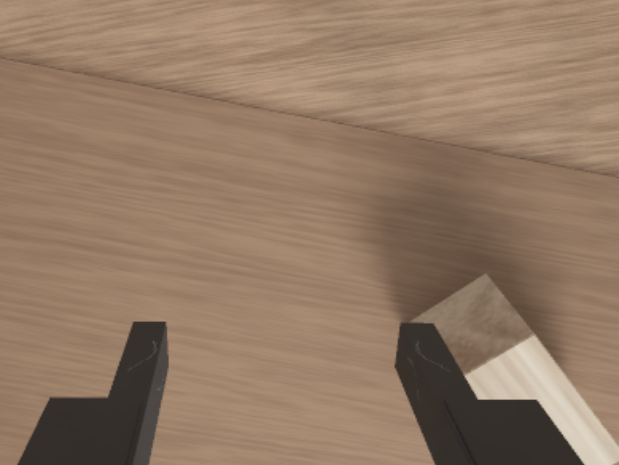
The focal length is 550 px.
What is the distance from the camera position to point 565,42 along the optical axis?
202 mm

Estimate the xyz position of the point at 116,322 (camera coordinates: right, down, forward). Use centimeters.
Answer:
(-8.3, 3.9, 23.0)

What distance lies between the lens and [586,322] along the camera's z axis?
0.25 m

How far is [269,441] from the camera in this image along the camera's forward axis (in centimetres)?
26.1

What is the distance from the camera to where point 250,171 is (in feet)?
0.69

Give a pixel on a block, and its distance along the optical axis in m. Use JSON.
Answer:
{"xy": [516, 367], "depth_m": 0.199}

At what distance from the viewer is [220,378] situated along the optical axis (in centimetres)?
24.5

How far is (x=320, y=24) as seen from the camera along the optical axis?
192 millimetres

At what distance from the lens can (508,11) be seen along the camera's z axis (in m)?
0.20

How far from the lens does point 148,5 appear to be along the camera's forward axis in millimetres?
184
